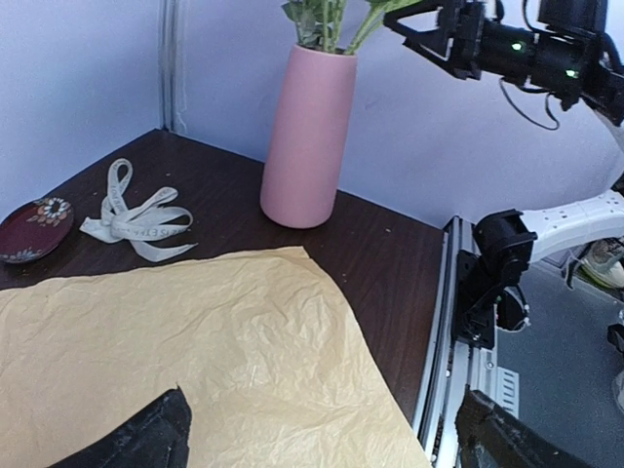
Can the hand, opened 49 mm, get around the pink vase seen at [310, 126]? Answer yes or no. No.
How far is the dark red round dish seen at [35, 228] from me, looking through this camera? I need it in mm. 395 mm, roughly.
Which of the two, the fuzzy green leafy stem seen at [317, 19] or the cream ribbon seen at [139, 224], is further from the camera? That would be the cream ribbon.
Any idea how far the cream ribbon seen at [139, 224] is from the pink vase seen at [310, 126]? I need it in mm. I'd say 289 mm.
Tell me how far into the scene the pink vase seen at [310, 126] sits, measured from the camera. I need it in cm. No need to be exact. 39 cm.
